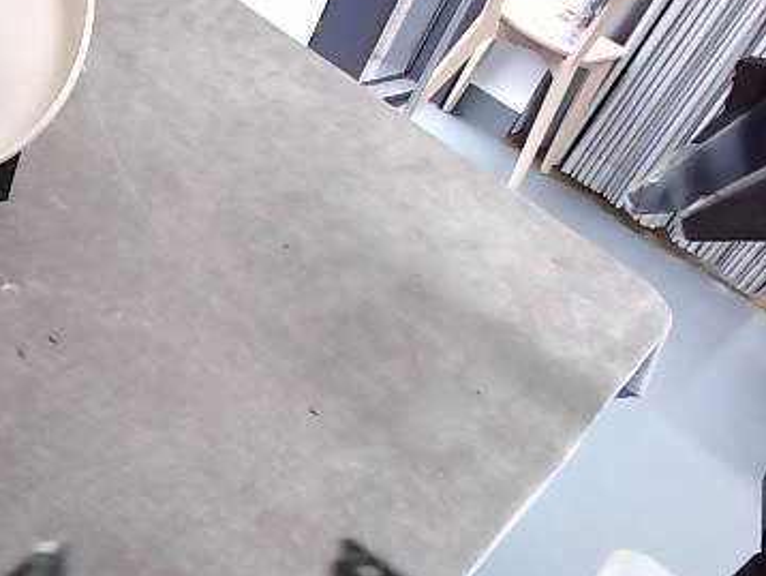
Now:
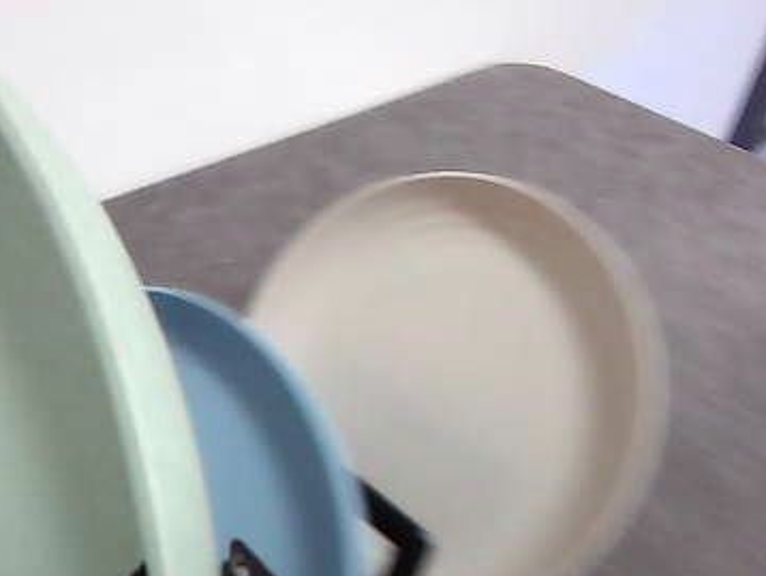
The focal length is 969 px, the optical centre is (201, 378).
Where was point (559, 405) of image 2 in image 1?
[40, 37]
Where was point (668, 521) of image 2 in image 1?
[134, 194]
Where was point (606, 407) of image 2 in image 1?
[67, 34]
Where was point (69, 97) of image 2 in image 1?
out of view
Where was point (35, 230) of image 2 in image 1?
out of view
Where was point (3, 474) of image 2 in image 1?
out of view
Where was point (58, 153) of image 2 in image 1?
out of view
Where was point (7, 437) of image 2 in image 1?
out of view
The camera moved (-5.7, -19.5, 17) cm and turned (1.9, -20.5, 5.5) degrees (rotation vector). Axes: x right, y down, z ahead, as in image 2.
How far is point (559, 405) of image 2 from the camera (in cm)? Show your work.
In image 1: (40, 37)
Lens distortion: small
Corrected for the turn = (40, 37) rotated by (-1.9, 20.5, -5.5) degrees = (359, 73)
Disparity in y = 73 − 405 = -332 px
Pixels from centre = 73 − 378 = -305 px
Depth = (focal length × move down − pixels from centre × move ahead) / disparity = (969 × (-19.5) − (-305) × 17) / (-332) = (-18895.5 − (-5185)) / (-332) = -13710.5 / (-332) = 41.3 cm
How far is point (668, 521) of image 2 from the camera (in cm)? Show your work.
In image 1: (134, 194)
Lens distortion: small
Corrected for the turn = (134, 194) rotated by (-1.9, 20.5, -5.5) degrees = (471, 212)
Disparity in y = 212 − 521 = -309 px
Pixels from centre = 212 − 378 = -166 px
Depth = (focal length × move down − pixels from centre × move ahead) / disparity = (969 × (-19.5) − (-166) × 17) / (-309) = (-18895.5 − (-2822)) / (-309) = -16073.5 / (-309) = 52.0 cm
